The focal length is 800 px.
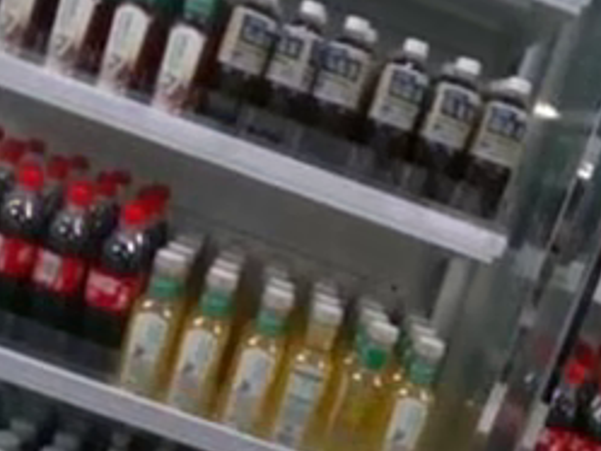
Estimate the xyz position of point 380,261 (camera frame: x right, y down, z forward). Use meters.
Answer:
(0.135, 0.064, 1.368)

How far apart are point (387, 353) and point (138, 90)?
477mm

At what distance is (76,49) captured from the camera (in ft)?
3.45

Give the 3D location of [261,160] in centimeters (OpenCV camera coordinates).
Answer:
(-4.9, -7.9, 100.5)

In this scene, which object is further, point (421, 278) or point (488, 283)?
point (421, 278)

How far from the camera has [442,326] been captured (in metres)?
1.37

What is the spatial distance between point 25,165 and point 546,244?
66.6 centimetres

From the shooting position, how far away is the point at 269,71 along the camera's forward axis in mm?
1073

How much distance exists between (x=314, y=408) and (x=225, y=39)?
0.50 meters

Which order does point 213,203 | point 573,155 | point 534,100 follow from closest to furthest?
point 573,155
point 534,100
point 213,203

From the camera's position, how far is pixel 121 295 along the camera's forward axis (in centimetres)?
102.6

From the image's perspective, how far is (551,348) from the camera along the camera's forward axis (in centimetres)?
93.1

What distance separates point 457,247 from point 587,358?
329 mm

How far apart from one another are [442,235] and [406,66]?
0.23 metres

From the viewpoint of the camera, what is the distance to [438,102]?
1.07m

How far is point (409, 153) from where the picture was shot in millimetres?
1107

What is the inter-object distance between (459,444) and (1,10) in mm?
804

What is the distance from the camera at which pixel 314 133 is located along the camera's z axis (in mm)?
1077

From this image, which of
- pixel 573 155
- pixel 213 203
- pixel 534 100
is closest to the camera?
pixel 573 155

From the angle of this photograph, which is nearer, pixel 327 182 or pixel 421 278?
pixel 327 182

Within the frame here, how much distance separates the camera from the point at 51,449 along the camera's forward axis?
111.9cm

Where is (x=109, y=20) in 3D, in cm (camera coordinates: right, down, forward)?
(-25.1, -26.6, 106.3)
